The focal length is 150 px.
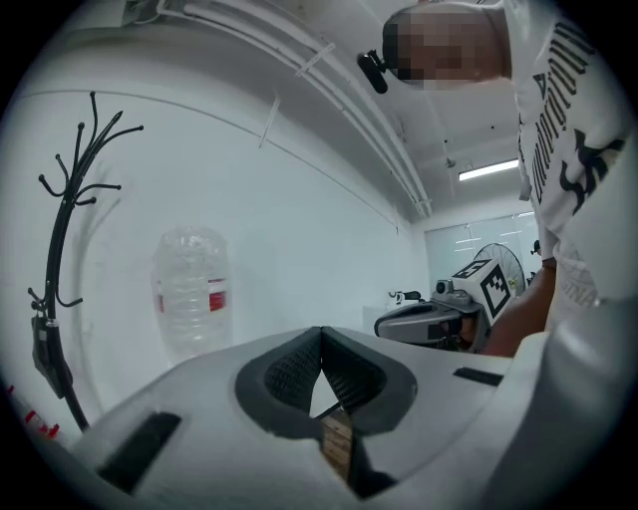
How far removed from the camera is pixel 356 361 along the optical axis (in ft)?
0.218

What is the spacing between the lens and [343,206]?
144.5 centimetres

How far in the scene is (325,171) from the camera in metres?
1.340

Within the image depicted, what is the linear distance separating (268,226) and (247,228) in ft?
0.433

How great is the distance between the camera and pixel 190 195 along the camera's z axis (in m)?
0.582

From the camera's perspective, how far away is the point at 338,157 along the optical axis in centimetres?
154.5

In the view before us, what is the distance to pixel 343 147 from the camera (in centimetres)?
166.5

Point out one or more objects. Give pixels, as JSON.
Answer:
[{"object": "coat rack", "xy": [56, 247]}, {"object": "clear bottle", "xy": [189, 290]}]

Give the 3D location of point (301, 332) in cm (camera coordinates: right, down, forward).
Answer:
(-1.2, 5.4, 9.7)

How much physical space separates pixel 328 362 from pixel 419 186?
2.922 meters

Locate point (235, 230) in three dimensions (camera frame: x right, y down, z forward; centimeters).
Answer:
(-44.3, -12.5, 73.5)

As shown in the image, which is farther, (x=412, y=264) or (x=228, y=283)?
(x=412, y=264)

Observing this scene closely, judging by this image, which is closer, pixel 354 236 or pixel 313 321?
pixel 313 321

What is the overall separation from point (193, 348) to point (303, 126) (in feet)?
5.953

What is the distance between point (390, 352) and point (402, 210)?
3.490 meters

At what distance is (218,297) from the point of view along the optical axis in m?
0.438

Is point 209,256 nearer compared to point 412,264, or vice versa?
point 209,256

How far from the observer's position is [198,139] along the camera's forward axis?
599 millimetres
